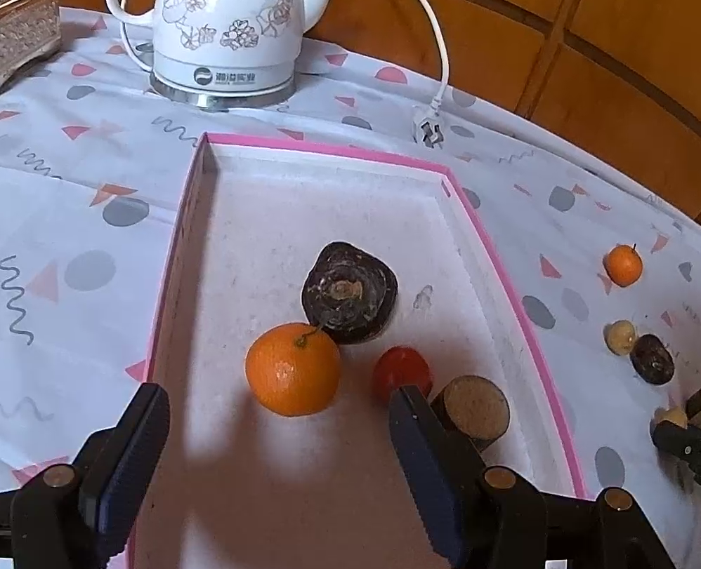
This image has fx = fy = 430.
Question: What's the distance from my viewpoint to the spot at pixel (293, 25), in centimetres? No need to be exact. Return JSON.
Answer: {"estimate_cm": 35}

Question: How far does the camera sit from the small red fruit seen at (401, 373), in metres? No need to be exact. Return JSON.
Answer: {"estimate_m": 0.19}

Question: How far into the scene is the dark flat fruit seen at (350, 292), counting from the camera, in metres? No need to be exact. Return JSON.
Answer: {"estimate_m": 0.21}

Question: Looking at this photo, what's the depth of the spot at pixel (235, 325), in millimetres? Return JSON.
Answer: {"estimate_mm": 208}

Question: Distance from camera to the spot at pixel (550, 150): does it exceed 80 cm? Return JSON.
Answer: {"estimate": false}

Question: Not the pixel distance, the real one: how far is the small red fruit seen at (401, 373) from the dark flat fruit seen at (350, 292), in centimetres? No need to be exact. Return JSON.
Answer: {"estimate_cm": 5}

